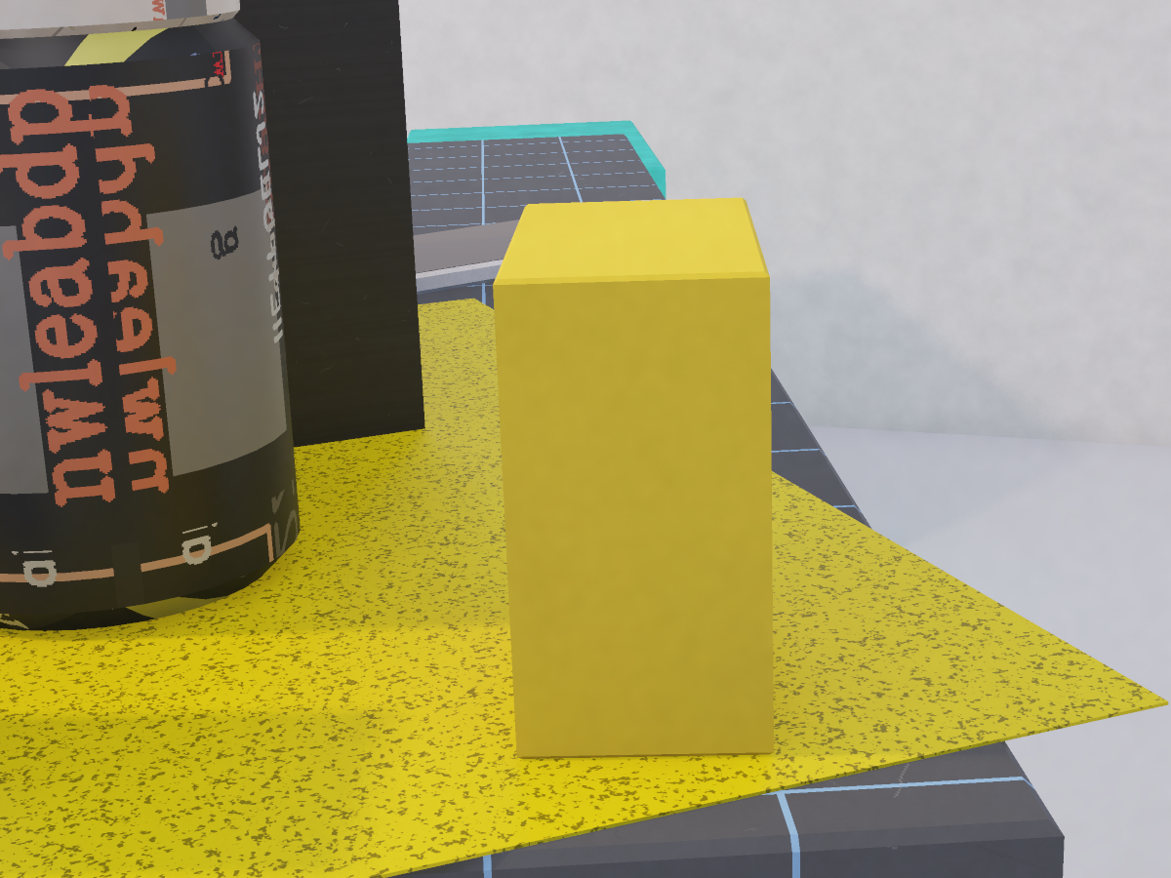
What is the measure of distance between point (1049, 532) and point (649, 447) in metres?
2.935

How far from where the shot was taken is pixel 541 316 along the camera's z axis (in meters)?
0.296

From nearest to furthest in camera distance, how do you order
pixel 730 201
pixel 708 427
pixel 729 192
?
pixel 708 427 → pixel 730 201 → pixel 729 192

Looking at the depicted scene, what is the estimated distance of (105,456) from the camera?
14.56 inches

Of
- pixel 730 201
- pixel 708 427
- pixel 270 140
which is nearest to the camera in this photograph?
pixel 708 427

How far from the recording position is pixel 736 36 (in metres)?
3.632

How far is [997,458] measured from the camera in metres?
3.539

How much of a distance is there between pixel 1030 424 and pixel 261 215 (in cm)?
339.8

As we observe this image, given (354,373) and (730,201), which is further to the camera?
(354,373)

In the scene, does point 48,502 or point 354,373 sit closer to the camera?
point 48,502

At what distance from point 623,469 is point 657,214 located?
6.8 cm

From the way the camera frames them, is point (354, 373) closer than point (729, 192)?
Yes

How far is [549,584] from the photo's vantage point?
0.309 meters

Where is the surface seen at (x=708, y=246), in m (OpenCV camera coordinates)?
(0.021, -0.033, 0.316)

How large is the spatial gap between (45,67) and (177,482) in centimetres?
8.6

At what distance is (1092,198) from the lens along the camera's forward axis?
11.469 feet

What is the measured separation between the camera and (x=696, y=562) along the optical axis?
1.006 ft

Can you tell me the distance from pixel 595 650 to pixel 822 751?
0.043m

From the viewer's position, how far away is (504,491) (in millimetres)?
304

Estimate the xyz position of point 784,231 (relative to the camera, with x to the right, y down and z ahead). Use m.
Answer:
(0.398, -0.415, 3.709)

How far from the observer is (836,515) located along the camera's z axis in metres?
0.437

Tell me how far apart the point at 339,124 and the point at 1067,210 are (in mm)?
3199

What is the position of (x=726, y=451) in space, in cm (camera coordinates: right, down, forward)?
(2.3, 0.2, 30.1)
